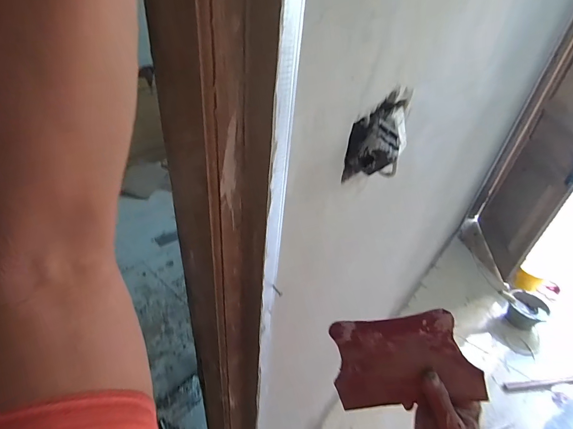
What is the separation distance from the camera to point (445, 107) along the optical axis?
84.7 centimetres

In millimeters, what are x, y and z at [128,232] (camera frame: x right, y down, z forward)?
(-946, 110, 1941)

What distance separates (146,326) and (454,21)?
1.768 metres

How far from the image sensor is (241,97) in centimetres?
32.5

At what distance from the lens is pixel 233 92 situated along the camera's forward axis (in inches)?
12.42

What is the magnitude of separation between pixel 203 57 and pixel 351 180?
0.339 m

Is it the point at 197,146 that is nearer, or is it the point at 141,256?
the point at 197,146

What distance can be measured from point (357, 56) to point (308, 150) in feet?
0.427

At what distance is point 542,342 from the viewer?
1880 millimetres

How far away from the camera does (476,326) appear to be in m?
1.915

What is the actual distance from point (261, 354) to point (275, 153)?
37.2 centimetres

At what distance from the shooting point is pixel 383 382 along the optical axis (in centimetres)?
41.2

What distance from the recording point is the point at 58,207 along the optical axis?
0.145 meters

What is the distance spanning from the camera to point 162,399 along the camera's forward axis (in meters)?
1.438

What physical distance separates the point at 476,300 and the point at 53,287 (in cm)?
230.3

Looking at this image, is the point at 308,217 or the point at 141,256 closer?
the point at 308,217

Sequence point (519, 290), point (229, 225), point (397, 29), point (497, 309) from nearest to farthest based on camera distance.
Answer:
point (229, 225)
point (397, 29)
point (519, 290)
point (497, 309)

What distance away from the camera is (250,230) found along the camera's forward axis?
434 millimetres

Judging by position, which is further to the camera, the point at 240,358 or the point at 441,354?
the point at 240,358

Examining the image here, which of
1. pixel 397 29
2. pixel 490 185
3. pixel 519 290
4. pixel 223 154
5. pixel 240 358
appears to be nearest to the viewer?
pixel 223 154

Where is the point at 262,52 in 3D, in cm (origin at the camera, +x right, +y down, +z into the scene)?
(-2.3, -15.8, 31.5)

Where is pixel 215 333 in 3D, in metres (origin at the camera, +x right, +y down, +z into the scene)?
(-0.112, 0.190, 0.517)

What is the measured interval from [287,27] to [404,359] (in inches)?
14.94
